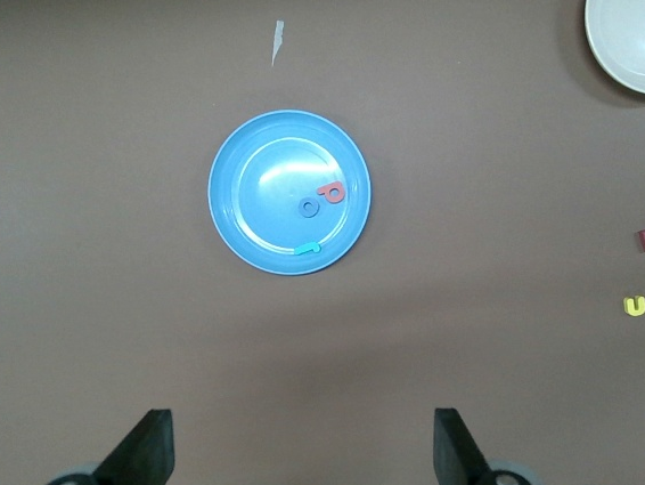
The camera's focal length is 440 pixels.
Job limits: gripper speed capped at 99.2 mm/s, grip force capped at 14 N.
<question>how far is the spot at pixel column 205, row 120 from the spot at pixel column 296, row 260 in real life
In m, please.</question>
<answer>0.210 metres</answer>
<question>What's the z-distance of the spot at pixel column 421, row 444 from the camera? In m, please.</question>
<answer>0.578 metres</answer>
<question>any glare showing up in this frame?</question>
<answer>Yes, there's a bright reflection on the blue plate.</answer>
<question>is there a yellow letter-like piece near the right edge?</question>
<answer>Yes, a yellow U-shaped piece sits near the right edge.</answer>
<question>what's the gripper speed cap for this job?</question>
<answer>The gripper speed is capped at 99.2 mm/s.</answer>
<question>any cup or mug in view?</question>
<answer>No, none visible.</answer>
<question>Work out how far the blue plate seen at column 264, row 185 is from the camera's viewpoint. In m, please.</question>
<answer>0.554 metres</answer>
